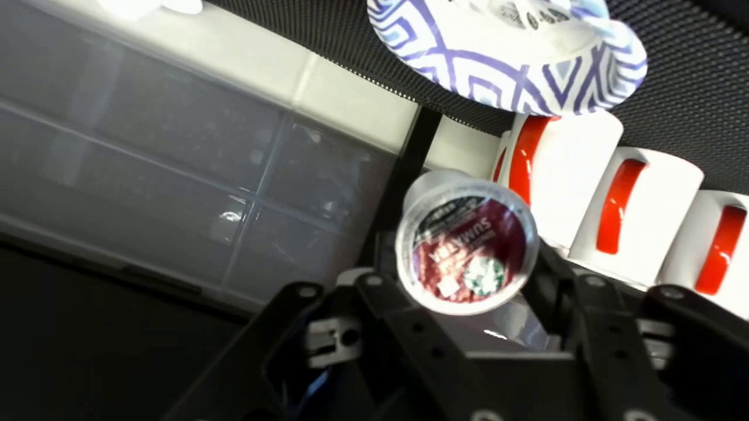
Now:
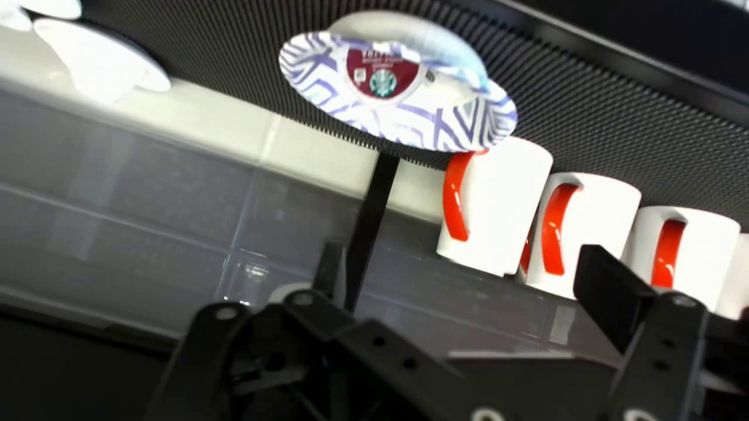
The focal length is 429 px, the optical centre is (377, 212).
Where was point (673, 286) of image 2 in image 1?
[725, 277]
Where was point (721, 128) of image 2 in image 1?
out of view
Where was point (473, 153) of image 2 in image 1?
[550, 118]
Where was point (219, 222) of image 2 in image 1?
[244, 167]
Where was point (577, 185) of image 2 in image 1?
[643, 162]
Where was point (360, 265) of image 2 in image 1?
[390, 224]
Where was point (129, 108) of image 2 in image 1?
[150, 30]
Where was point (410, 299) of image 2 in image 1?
hidden
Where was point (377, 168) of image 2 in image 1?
[417, 123]
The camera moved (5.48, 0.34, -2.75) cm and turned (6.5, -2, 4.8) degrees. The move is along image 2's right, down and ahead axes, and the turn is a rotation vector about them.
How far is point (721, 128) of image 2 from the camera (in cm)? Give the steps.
Same point in image 1: out of view, so can't triangulate
Depth by eye ≈ 25.0 cm
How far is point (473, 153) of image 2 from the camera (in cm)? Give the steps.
Same point in image 1: (550, 118)
Lens distortion: small
Corrected for the turn = (550, 118) rotated by (-6.5, 2, -4.8) degrees = (558, 152)
Disparity in x = 558 - 473 = 85 px
Pixels from centre = 558 - 377 = 181 px
Depth = (focal length * move right - pixels from centre * move ahead) / disparity = (429 * 5.48 - 181 * (-2.75)) / 85 = (2350.92 - (-497.75)) / 85 = 2848.67 / 85 = 33.5 cm
